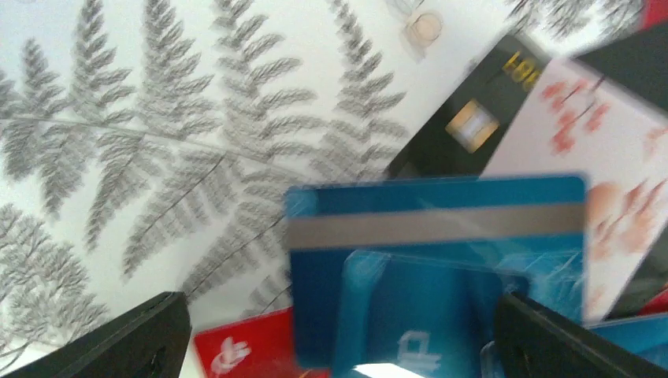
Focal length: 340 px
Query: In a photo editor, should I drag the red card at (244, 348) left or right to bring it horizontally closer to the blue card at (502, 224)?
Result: Right
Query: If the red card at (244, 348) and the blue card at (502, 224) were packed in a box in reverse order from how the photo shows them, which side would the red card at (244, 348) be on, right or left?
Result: Right
